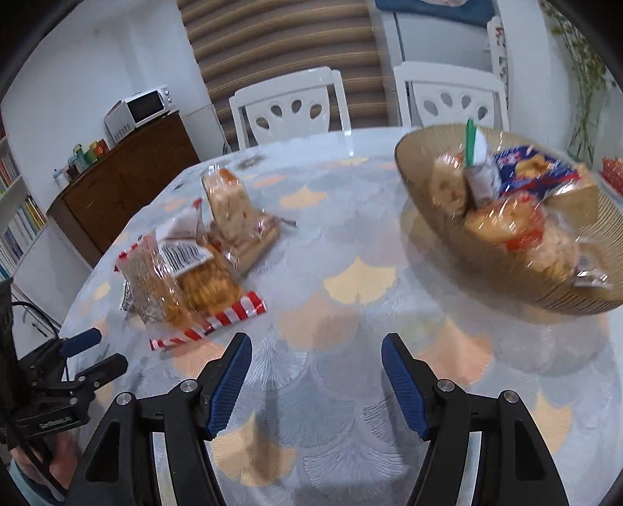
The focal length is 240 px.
Estimate the distance between the camera and the surface at (329, 378).
(A) 14.2 cm
(B) 9.0 cm
(C) 5.7 cm
A
Along the viewing direction, how far away is the pale bread packet at (234, 210)?
(A) 40.3 cm
(B) 18.9 cm
B
How distant is the pale bread packet at (234, 210) from the wooden sideboard at (125, 187)?
(A) 74.0 cm
(B) 137.0 cm
B
Give me the difference in range between the wooden sideboard at (125, 187) and the surface at (203, 314), the first being farther.
(A) 163.8 cm
(B) 20.9 cm
(C) 41.5 cm
(D) 82.5 cm
D
